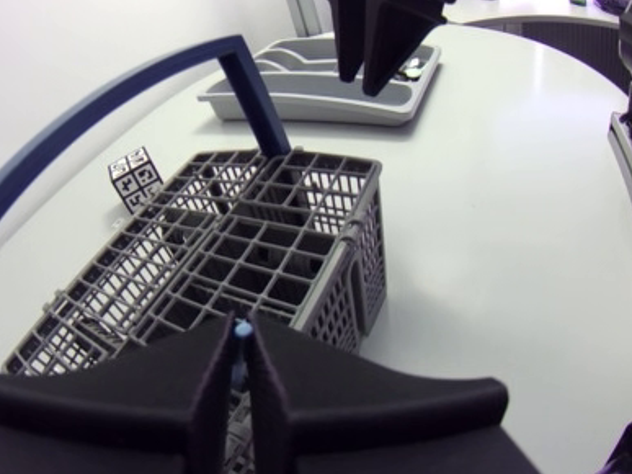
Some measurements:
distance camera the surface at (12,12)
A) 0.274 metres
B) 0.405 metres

B)

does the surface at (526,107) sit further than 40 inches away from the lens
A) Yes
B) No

B)

